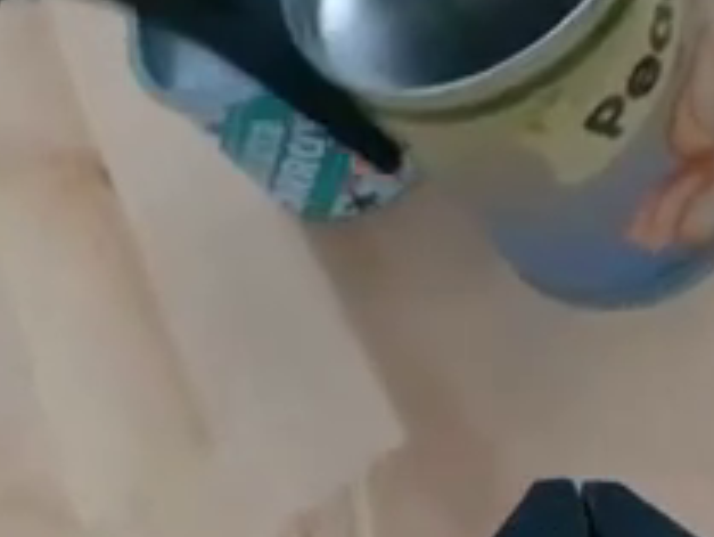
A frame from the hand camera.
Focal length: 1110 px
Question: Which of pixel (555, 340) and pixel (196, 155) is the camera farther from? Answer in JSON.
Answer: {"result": "pixel (196, 155)"}

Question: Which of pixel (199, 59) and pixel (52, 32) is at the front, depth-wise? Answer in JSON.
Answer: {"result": "pixel (199, 59)"}

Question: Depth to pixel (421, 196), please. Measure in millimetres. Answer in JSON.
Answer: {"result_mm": 292}

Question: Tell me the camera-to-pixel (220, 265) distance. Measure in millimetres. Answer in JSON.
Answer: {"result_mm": 316}

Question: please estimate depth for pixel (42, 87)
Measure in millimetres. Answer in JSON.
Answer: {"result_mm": 387}

